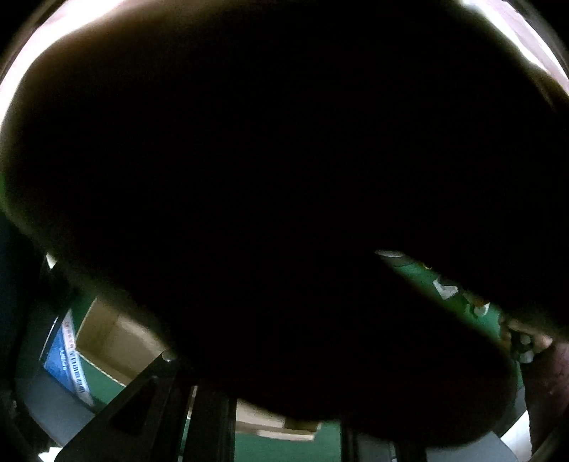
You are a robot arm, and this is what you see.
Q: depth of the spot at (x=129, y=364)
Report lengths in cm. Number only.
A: 13.4
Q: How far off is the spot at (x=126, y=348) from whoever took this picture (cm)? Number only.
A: 14.4
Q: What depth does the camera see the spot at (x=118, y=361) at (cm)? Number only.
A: 13.2
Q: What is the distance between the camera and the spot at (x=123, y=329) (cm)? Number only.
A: 15.5
